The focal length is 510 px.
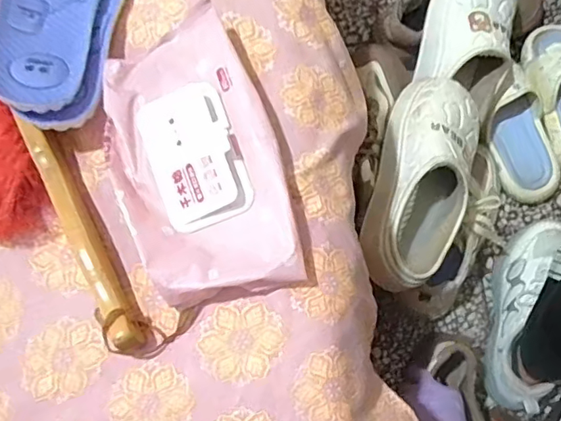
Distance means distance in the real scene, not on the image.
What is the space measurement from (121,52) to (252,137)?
14.3 cm

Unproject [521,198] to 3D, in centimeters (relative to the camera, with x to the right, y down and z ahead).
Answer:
(36.1, -1.7, 71.4)

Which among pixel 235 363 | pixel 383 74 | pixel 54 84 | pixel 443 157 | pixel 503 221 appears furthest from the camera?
pixel 503 221

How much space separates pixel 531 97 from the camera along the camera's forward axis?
71.2 centimetres

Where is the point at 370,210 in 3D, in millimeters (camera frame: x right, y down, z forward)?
(107, 2, 579)

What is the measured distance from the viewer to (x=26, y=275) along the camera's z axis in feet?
1.331

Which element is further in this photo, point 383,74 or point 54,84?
point 383,74

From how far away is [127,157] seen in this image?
0.394m

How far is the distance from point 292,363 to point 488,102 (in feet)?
1.678

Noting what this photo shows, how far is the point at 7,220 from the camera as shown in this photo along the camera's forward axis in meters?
0.404

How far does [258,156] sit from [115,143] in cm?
10.6

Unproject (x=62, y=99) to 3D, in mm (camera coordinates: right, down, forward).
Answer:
(-147, -74, 402)

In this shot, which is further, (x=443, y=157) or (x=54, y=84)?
(x=443, y=157)

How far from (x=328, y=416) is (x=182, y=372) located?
0.106m

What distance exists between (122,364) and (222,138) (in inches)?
6.77

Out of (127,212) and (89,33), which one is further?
(89,33)

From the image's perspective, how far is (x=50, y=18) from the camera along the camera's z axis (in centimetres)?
44.1

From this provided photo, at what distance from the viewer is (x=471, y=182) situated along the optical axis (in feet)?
2.222

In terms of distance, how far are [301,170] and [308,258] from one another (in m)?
0.067

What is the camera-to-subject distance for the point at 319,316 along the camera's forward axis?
1.168ft

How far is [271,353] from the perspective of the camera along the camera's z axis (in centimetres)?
35.0

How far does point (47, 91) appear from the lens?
1.312 feet

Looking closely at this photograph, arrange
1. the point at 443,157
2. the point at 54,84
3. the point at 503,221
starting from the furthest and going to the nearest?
the point at 503,221, the point at 443,157, the point at 54,84
